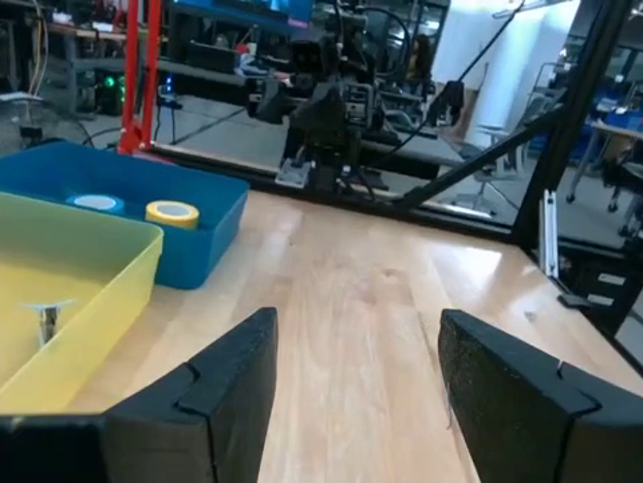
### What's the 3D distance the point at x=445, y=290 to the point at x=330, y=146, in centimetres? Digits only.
32.7

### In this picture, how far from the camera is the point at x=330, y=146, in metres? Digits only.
0.737

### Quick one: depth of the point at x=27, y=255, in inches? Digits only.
15.5

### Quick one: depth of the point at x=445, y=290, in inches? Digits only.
21.2

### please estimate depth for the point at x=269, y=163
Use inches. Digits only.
34.7

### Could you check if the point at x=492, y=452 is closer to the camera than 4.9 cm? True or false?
False

